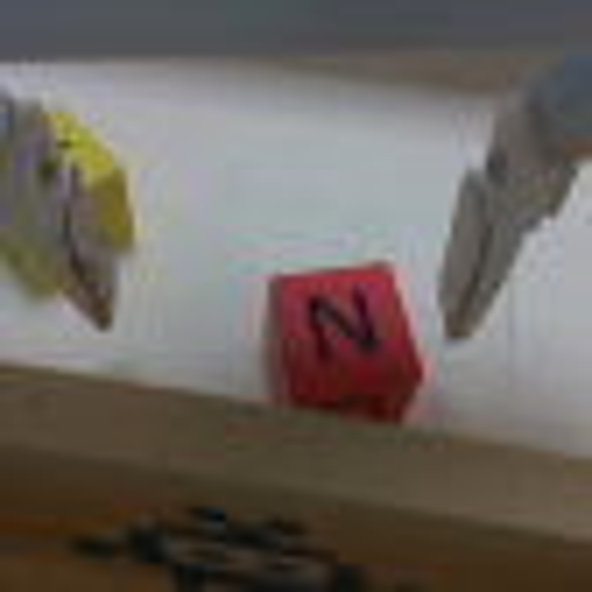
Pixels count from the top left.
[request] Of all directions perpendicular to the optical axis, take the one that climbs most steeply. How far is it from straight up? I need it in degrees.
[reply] 57
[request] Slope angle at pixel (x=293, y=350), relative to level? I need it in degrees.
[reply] 2
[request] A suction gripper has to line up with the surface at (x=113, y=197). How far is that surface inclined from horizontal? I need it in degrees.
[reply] 89
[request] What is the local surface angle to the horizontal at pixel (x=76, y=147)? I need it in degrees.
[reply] 3
